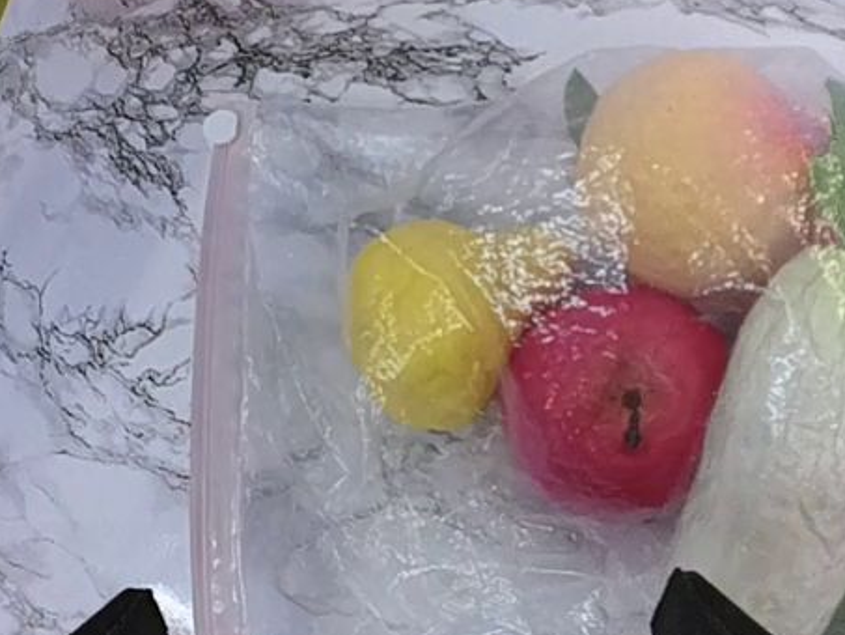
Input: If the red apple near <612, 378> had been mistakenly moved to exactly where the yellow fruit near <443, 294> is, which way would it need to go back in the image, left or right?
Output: right
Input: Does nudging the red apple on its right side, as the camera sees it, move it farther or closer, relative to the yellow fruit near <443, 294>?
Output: closer
